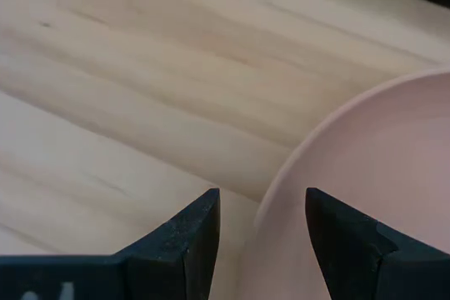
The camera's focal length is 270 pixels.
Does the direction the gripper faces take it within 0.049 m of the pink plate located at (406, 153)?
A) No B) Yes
A
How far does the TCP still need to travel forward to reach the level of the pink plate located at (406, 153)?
1.4 cm
